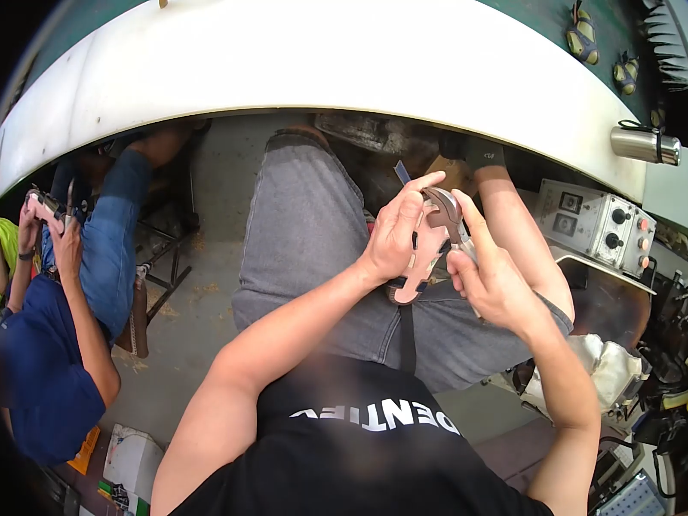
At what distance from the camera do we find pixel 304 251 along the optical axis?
382 mm

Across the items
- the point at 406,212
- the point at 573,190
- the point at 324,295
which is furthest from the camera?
the point at 573,190

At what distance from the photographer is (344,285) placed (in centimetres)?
31.1

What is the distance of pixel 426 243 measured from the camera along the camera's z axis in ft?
1.034

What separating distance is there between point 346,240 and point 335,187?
0.266ft

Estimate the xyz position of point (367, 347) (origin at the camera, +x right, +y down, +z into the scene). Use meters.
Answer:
(0.031, 0.124, 0.350)

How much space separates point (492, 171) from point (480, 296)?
1.178 ft

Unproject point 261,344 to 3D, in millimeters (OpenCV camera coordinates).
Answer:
(-102, 102, 297)

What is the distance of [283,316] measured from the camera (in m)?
0.314

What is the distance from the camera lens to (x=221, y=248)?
1.100 meters

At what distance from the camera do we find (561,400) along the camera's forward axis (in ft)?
0.706

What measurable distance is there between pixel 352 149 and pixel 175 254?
0.801 meters

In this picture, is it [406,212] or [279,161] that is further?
[279,161]

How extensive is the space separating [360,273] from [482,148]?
0.402 m

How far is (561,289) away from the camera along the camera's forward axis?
351 mm

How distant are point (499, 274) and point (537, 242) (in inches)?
10.15

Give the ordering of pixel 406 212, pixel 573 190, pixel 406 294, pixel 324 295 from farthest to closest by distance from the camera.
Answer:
1. pixel 573 190
2. pixel 406 294
3. pixel 324 295
4. pixel 406 212

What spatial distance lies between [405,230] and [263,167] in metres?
0.241

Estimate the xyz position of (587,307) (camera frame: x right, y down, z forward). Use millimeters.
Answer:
(624, 127, 458)

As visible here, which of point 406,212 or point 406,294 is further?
point 406,294

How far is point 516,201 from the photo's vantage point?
423 mm

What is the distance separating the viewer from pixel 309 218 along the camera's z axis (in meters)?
0.383
